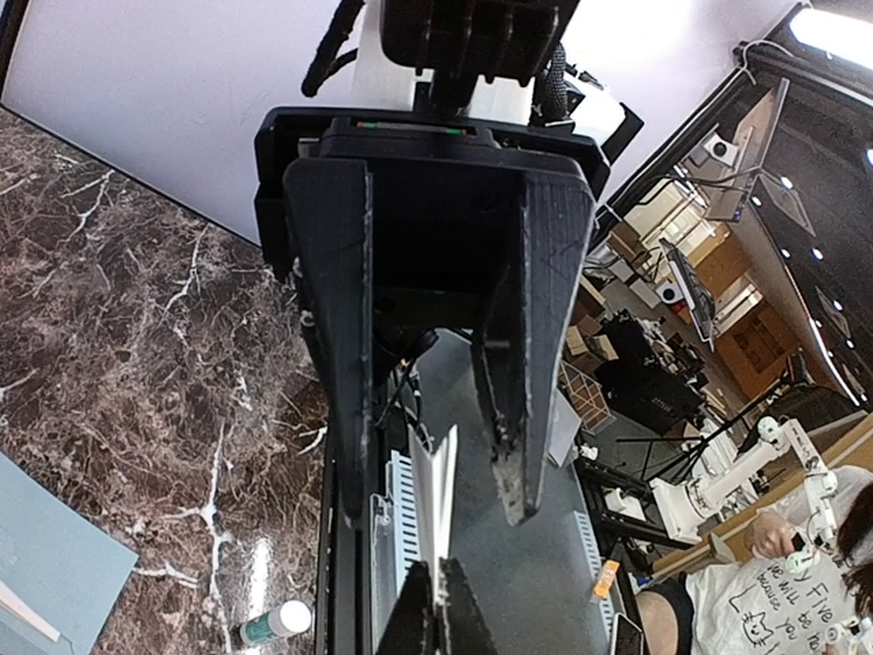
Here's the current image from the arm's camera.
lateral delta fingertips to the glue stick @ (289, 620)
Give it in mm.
left by 93
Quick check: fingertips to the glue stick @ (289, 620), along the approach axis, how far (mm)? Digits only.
97
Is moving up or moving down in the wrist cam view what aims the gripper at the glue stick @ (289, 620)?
down
